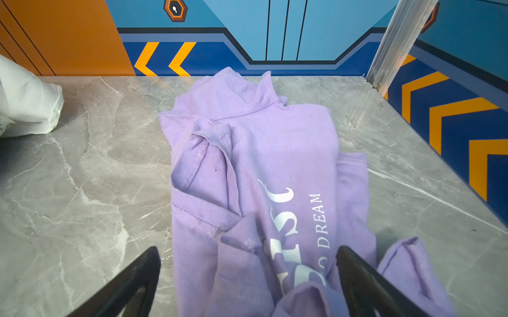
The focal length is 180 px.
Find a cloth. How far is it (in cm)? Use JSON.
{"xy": [265, 156], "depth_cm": 21.7}
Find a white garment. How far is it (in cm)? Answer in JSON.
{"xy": [41, 109], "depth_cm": 25.9}
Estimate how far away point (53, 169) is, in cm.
22.4
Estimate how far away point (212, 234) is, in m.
0.146
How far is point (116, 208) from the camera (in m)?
0.190
